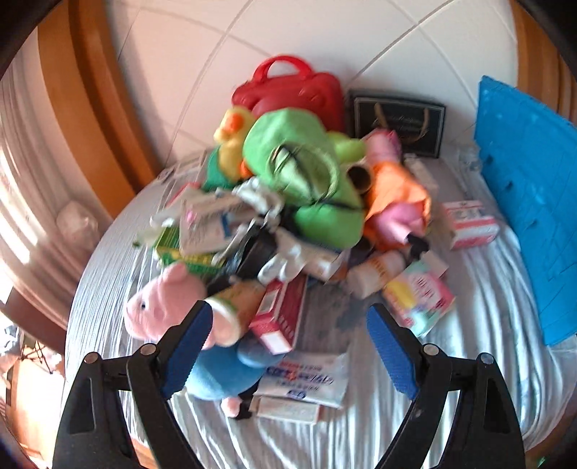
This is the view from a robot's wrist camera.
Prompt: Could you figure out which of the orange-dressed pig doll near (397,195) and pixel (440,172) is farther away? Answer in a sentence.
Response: Comparing the orange-dressed pig doll near (397,195) with pixel (440,172), the object at greater depth is pixel (440,172).

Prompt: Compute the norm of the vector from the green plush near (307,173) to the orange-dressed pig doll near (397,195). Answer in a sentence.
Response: Going straight from the green plush near (307,173) to the orange-dressed pig doll near (397,195) covers 5.1 in.

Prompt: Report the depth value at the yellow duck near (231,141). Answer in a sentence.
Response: In this image, the depth of the yellow duck near (231,141) is roughly 15.7 in.

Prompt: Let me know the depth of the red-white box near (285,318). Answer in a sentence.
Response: In this image, the depth of the red-white box near (285,318) is roughly 8.7 in.

